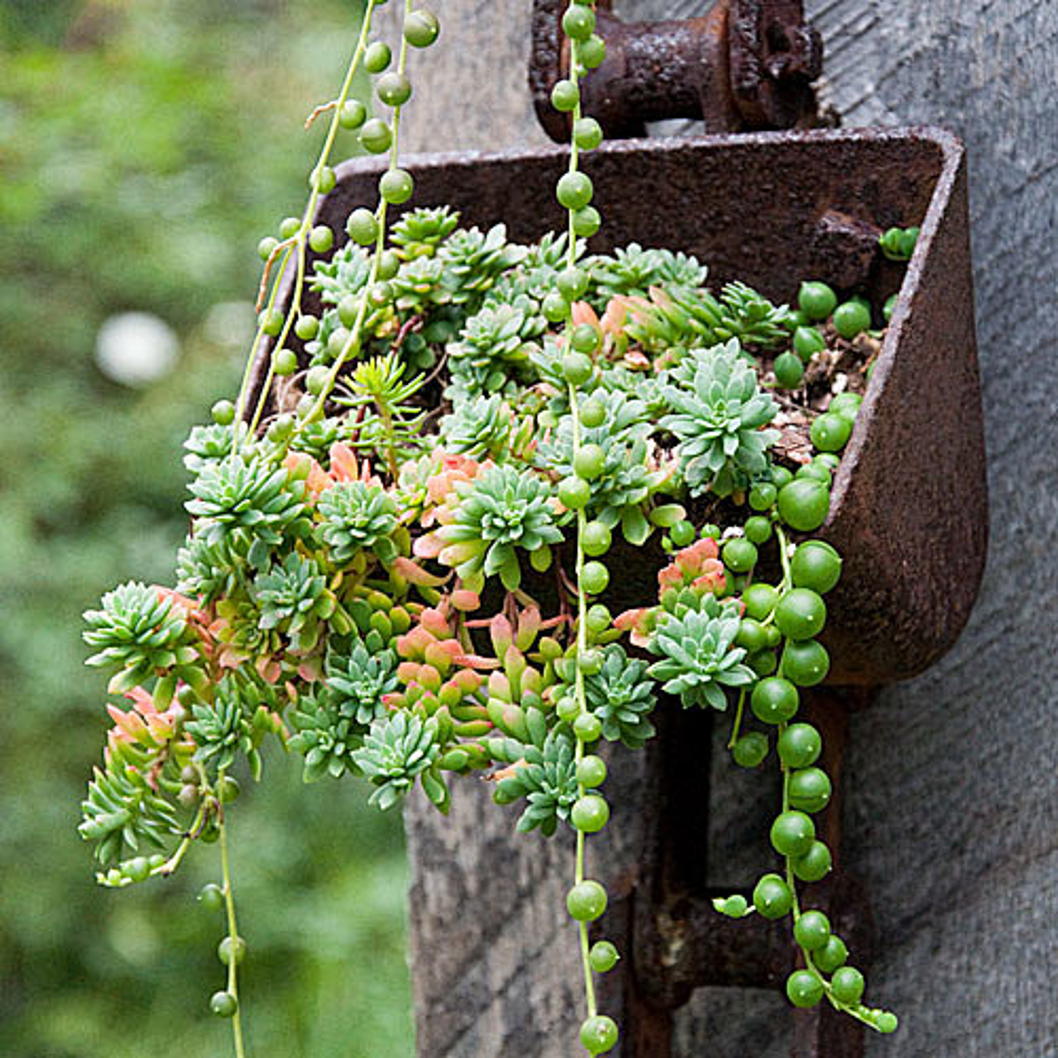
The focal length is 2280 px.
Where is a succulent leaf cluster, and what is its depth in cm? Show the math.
Location: (718, 420)
Opposite edges: (712, 350), (726, 494)
Apparent size = √((726 − 712)² + (494 − 350)²) = 145 px
Actual size ≈ 3.0 cm
Distance = focal length × actual size / apparent size = 2280 × 3.0 / 145 = 47.2 cm
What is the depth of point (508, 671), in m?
0.493
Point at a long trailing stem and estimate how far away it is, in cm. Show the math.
Location: (585, 599)
Opposite edges: (576, 41), (593, 1014)
Apparent size = √((593 − 576)² + (1014 − 41)²) = 973 px
Actual size ≈ 20.3 cm
Distance = focal length × actual size / apparent size = 2280 × 20.3 / 973 = 47.6 cm
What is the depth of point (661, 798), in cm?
61.2
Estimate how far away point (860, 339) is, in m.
0.566
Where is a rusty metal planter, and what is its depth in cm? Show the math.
Location: (771, 250)
Opposite edges: (637, 142), (980, 574)
Apparent size = √((980 − 637)² + (574 − 142)²) = 552 px
Actual size ≈ 13.5 cm
Distance = focal length × actual size / apparent size = 2280 × 13.5 / 552 = 55.8 cm
